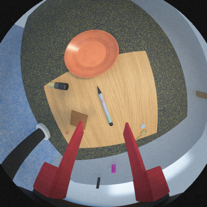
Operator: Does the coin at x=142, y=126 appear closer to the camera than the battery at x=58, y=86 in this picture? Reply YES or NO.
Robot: NO.
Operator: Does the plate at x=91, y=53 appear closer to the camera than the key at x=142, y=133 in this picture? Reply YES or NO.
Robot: YES.
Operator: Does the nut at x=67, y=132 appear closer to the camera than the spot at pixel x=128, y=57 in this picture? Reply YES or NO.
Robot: NO.
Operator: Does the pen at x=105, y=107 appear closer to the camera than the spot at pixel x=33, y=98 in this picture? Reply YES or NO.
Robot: YES.
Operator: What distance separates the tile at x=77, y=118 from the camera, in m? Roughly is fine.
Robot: 0.22 m.
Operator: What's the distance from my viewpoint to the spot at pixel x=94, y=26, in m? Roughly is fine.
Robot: 0.14 m.
